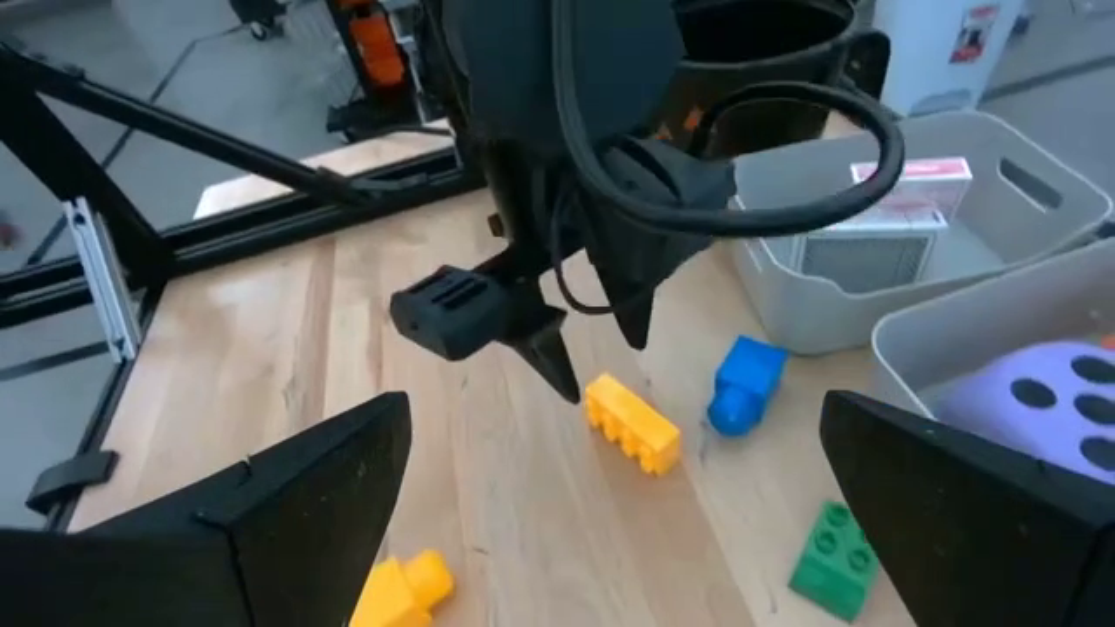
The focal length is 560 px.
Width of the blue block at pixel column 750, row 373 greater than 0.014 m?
yes
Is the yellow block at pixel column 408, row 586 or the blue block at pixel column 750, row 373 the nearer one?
Checking the yellow block at pixel column 408, row 586 against the blue block at pixel column 750, row 373, the one with less depth is the yellow block.
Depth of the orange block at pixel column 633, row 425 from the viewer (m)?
The camera is separated from the orange block at pixel column 633, row 425 by 0.333 m.
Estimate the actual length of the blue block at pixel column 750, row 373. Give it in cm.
The span of the blue block at pixel column 750, row 373 along its longest direction is 6.2 cm.
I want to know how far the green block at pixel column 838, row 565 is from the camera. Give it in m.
The distance between the lens and the green block at pixel column 838, row 565 is 0.272 m.
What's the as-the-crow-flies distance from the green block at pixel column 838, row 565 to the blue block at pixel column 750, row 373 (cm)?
A straight line from the green block at pixel column 838, row 565 to the blue block at pixel column 750, row 373 would be 11.3 cm long.
